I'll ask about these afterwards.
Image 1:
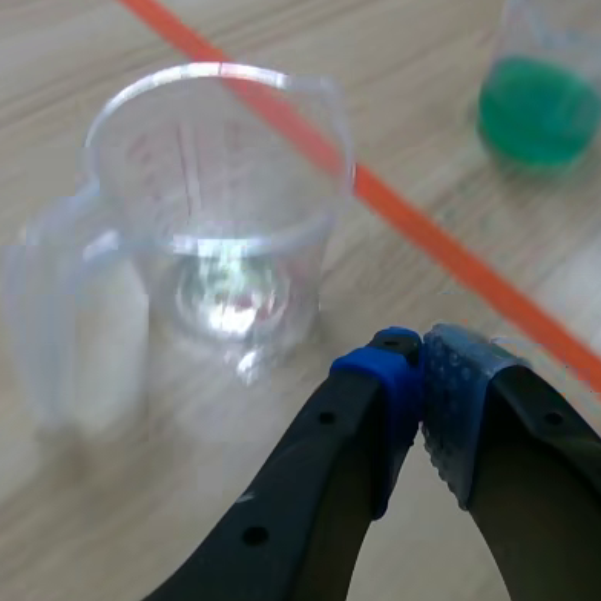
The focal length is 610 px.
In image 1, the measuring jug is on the left.
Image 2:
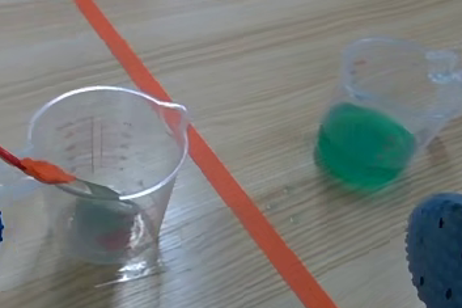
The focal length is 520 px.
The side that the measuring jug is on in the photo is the right.
